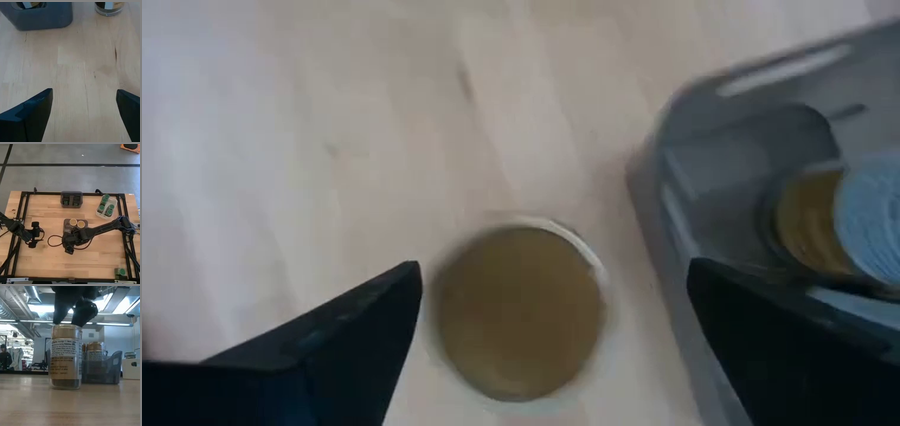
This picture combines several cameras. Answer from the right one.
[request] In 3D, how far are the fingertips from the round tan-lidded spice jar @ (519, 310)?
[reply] 11.9 centimeters
